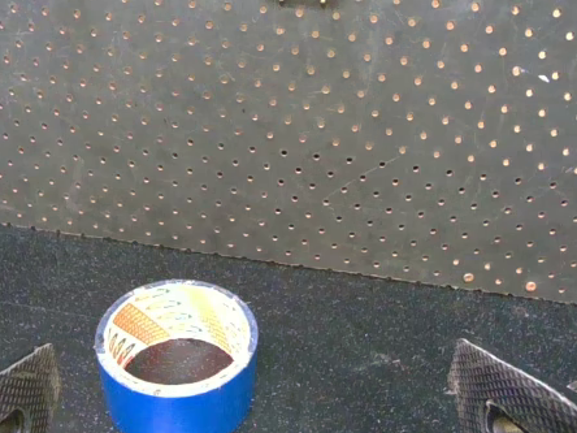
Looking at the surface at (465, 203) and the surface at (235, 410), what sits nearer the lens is the surface at (235, 410).
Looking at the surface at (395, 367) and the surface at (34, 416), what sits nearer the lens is the surface at (34, 416).
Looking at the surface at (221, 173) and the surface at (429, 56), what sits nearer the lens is the surface at (429, 56).
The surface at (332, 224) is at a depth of 366 millimeters.
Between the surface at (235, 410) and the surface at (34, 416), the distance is 168 millimeters.
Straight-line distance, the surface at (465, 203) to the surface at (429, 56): 118 millimeters.
